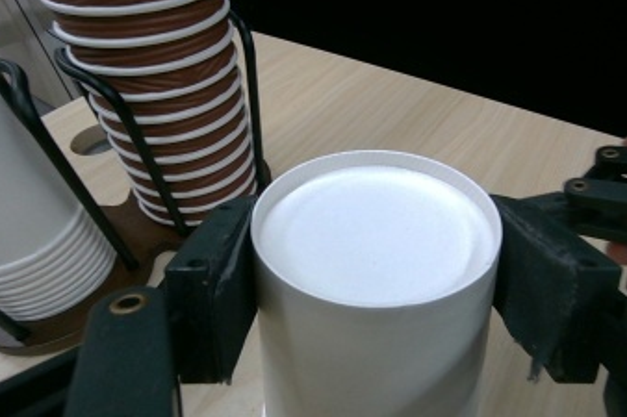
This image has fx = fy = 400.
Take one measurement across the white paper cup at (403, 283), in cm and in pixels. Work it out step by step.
Real size ≈ 4.8 cm
Edges: (258, 283), (492, 283)
Size in the image = 492 - 258 = 234 px
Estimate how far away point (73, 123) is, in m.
0.39
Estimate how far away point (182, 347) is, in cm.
7.4
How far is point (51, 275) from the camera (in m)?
0.21
